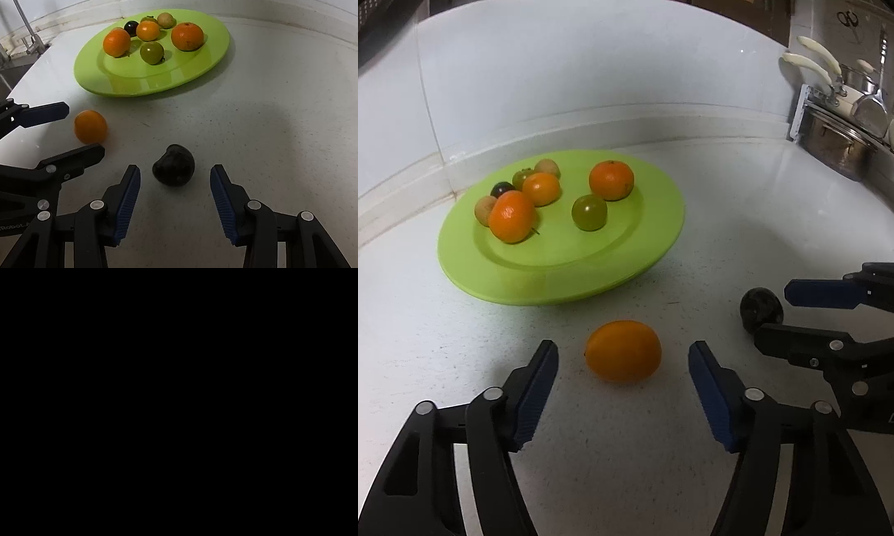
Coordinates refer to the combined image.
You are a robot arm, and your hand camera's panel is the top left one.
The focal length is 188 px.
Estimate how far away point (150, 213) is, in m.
0.13
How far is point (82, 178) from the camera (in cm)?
14.8
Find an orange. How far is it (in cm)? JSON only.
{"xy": [90, 126], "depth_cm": 15.1}
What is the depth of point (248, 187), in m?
0.13
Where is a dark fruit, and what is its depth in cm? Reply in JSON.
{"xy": [173, 169], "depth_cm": 12.2}
